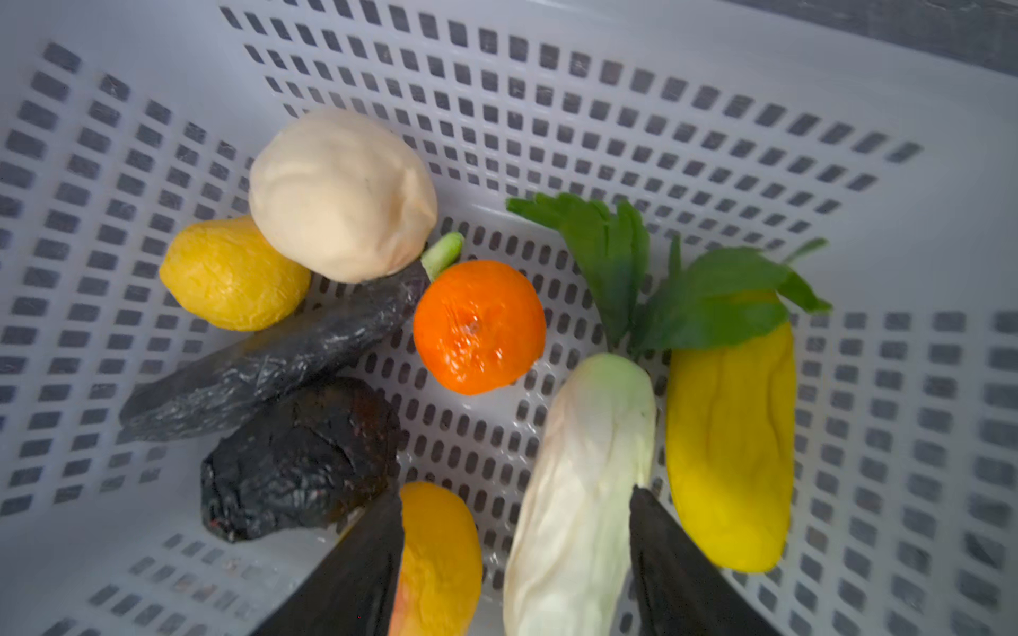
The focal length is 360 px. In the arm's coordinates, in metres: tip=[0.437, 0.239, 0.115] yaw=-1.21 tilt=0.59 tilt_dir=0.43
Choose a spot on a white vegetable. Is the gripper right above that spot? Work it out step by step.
White vegetable: at (578, 468)
Going straight down, the gripper lands at: (519, 429)
Offset right in the image ≈ 0.026 m
Offset up in the image ≈ -0.005 m
Image right, in the arm's axes = (cos(yaw), sin(yaw)) = (cos(-1.21), sin(-1.21)) = (0.353, -0.936)
Image up, in the arm's axes = (-sin(yaw), cos(yaw)) = (0.936, 0.353)
Move = offset right * image right + offset up * image up = 0.026 * (0.353, -0.936) + (-0.005) * (0.936, 0.353) = (0.004, -0.026) m
Target = tip + move = (0.437, 0.239) + (0.004, -0.026) = (0.441, 0.213) m
Distance to move = sqrt(0.004^2 + (-0.026)^2) = 0.026 m
Lined up (within 0.02 m)? 0.026 >= 0.02, so no
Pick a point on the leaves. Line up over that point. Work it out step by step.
Leaves: at (661, 287)
Going straight down, the gripper lands at: (519, 429)
Offset right in the image ≈ 0.070 m
Offset up in the image ≈ 0.068 m
Image right, in the arm's axes = (cos(yaw), sin(yaw)) = (cos(-1.21), sin(-1.21)) = (0.353, -0.936)
Image up, in the arm's axes = (-sin(yaw), cos(yaw)) = (0.936, 0.353)
Move = offset right * image right + offset up * image up = 0.070 * (0.353, -0.936) + 0.068 * (0.936, 0.353) = (0.088, -0.042) m
Target = tip + move = (0.437, 0.239) + (0.088, -0.042) = (0.525, 0.197) m
Distance to move = sqrt(0.088^2 + (-0.042)^2) = 0.098 m
Lined up before moving (within 0.02 m)? 0.098 >= 0.02, so no
